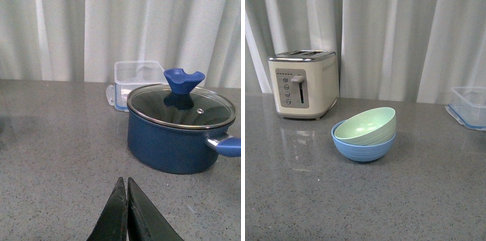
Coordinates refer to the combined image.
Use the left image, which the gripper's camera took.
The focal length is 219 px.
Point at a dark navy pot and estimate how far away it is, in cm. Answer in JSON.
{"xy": [179, 129], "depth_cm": 28.3}
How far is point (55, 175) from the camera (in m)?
0.331
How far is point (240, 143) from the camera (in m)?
0.256
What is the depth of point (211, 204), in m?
0.283
